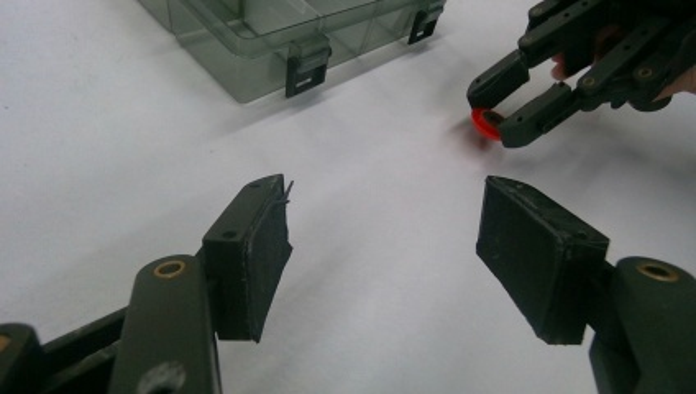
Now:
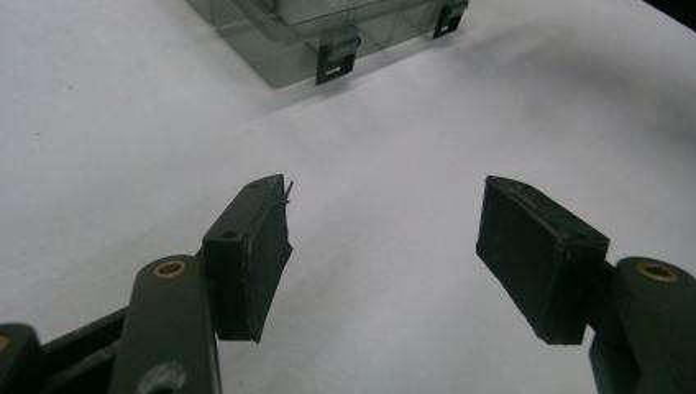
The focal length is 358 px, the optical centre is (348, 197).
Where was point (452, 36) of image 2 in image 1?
[428, 41]
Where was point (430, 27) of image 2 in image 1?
[406, 32]
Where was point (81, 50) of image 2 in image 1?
[19, 63]
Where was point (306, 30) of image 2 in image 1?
[272, 41]
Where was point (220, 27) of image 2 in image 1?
[180, 35]
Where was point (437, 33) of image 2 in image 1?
[413, 38]
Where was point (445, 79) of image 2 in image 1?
[422, 87]
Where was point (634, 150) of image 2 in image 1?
[611, 155]
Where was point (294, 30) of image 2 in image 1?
[260, 41]
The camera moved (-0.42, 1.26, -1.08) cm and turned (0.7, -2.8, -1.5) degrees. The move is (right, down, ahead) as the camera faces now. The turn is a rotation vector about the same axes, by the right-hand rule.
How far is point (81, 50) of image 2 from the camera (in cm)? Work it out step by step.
Match in image 1: (19, 63)
Lens distortion: small
Corrected for the turn = (19, 63) rotated by (-0.7, 2.8, 1.5) degrees = (55, 65)
Parallax in x = 55 - 81 = -26 px
Pixels from centre = 55 - 348 = -293 px
Depth = (focal length · move right - pixels from centre · move ahead) / parallax = (358 · (-0.42) - (-293) · (-1.08)) / (-26) = (-150.36 - 316.44) / (-26) = -466.8 / (-26) = 18.0 cm
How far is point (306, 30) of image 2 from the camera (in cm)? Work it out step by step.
Match in image 1: (272, 41)
Lens distortion: small
Corrected for the turn = (272, 41) rotated by (-0.7, 2.8, 1.5) degrees = (294, 46)
Parallax in y = 46 - 30 = 16 px
Pixels from centre = 46 - 197 = -151 px
Depth = (focal length · move down - pixels from centre · move ahead) / parallax = (358 · 1.26 - (-151) · (-1.08)) / 16 = (451.08 - 163.08) / 16 = 288 / 16 = 18.0 cm
